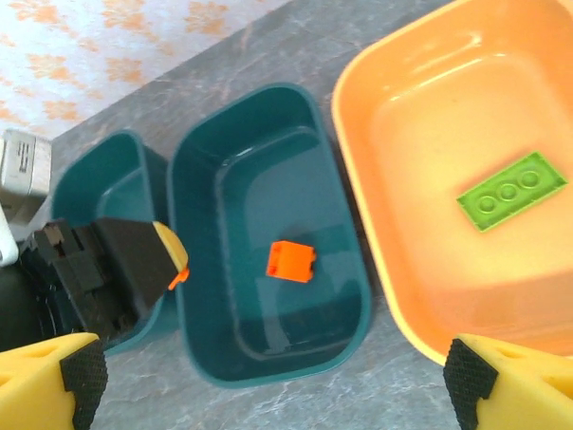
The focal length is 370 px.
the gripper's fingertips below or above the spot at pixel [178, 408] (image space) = above
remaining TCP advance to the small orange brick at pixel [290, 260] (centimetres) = 20.1
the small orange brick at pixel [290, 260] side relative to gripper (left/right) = right
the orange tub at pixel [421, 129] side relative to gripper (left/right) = right
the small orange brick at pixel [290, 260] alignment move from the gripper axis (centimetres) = right 1.5, down 10.6
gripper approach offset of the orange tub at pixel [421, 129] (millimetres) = 247
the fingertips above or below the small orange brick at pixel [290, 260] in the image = below
